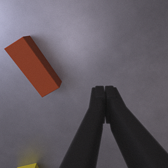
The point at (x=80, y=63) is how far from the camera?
21.6 centimeters

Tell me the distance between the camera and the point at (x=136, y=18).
19.4 centimeters

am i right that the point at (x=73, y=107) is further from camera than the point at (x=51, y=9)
yes

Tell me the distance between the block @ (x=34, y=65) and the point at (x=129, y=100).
14.8 centimeters

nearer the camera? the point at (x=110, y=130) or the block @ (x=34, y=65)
the block @ (x=34, y=65)

